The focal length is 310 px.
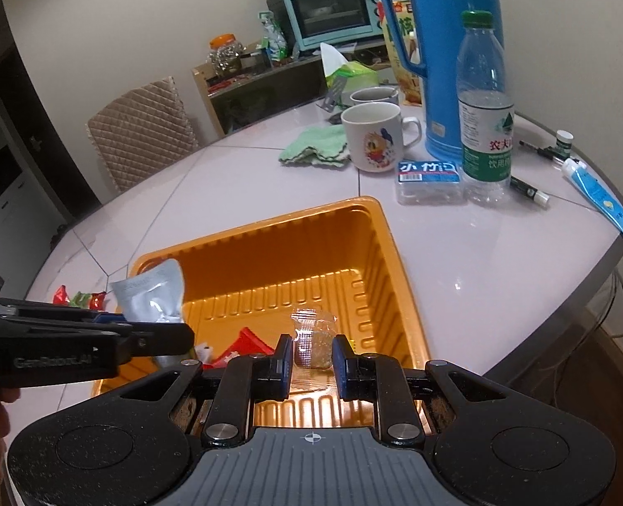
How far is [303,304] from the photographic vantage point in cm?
30.0

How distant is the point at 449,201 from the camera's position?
0.352m

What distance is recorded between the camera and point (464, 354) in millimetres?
225

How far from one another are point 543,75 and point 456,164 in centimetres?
32.4

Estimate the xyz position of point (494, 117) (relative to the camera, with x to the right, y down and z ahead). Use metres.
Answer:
(0.184, -0.140, 0.252)

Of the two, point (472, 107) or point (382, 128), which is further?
point (382, 128)

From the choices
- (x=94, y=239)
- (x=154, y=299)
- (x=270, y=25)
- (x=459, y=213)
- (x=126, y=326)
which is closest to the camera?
(x=126, y=326)

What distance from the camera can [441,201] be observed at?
1.162 ft

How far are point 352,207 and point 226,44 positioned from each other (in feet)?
4.013

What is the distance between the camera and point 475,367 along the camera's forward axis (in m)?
0.214

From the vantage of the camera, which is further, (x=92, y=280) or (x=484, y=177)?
(x=92, y=280)

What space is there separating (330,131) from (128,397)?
0.516 metres

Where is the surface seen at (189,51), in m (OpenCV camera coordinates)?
(-0.561, -0.936, 1.128)

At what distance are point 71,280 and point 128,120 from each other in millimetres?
888

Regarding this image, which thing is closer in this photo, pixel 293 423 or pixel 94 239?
pixel 293 423

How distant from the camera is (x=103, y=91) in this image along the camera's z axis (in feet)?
3.490

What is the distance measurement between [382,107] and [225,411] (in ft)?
1.451

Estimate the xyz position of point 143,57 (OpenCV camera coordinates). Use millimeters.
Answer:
(-767, -909, 1059)

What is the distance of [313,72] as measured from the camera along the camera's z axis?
1.378 metres

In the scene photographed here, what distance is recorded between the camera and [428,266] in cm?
29.8

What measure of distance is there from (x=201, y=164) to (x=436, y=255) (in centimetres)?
53.2

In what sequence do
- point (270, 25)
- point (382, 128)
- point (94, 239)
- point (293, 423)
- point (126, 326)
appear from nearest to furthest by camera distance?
1. point (126, 326)
2. point (293, 423)
3. point (382, 128)
4. point (94, 239)
5. point (270, 25)

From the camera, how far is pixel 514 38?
38.7 centimetres
